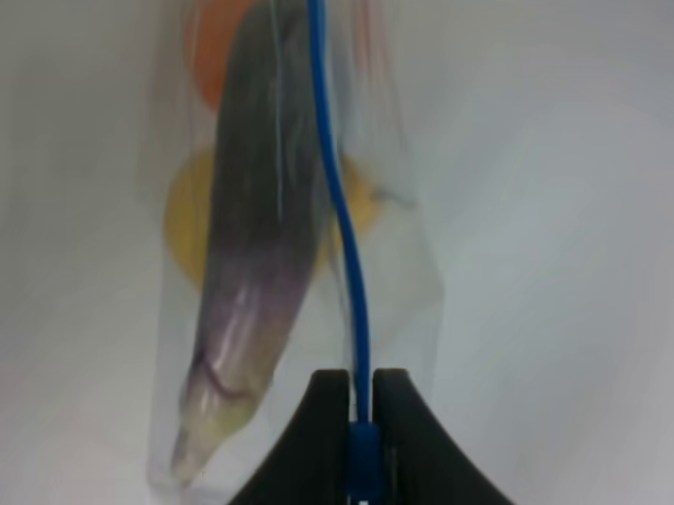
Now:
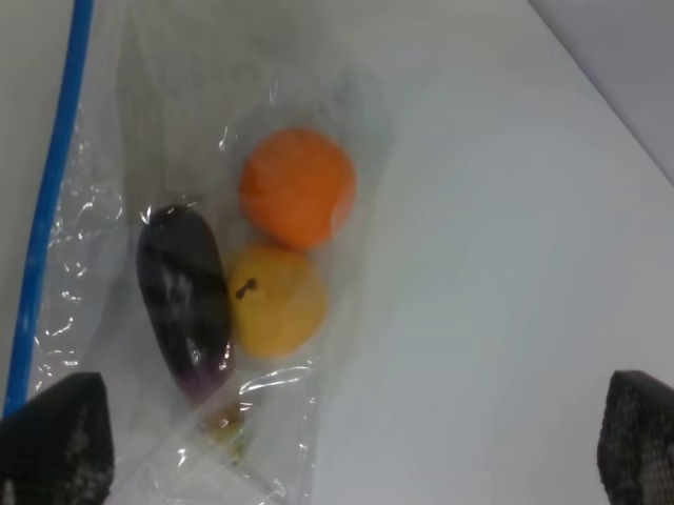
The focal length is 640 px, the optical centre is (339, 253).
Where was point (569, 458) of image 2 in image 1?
[566, 471]
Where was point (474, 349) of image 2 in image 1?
[501, 343]
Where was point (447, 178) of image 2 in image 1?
[523, 142]
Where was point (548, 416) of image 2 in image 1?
[557, 425]
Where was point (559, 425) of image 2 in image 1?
[565, 437]
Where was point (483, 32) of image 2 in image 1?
out of view
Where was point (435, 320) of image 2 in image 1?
[468, 303]
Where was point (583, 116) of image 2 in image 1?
out of view
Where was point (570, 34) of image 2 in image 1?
out of view
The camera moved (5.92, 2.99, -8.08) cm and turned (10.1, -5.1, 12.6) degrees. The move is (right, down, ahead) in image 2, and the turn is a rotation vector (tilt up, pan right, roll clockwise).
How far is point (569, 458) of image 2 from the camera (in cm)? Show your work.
Match in image 1: (566, 471)
Lens distortion: small
With the camera's turn undone = (566, 471) rotated by (-10.1, 5.1, -12.6) degrees = (713, 548)
Shift in x = 713 − 569 = 144 px
Pixels from centre = 713 − 339 = 374 px
Depth = (focal length × move right − pixels from centre × move ahead) ÷ shift = (640 × 5.92 − 374 × (-8.08)) ÷ 144 = (3788.8 − (-3021.92)) ÷ 144 = 6810.72 ÷ 144 = 47.3 cm
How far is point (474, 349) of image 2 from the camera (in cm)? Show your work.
Match in image 1: (501, 343)
Lens distortion: small
With the camera's turn undone = (501, 343) rotated by (-10.1, 5.1, -12.6) degrees = (600, 418)
Shift in x = 600 − 474 = 126 px
Pixels from centre = 600 − 339 = 261 px
Depth = (focal length × move right − pixels from centre × move ahead) ÷ shift = (640 × 5.92 − 261 × (-8.08)) ÷ 126 = (3788.8 − (-2108.88)) ÷ 126 = 5897.68 ÷ 126 = 46.8 cm
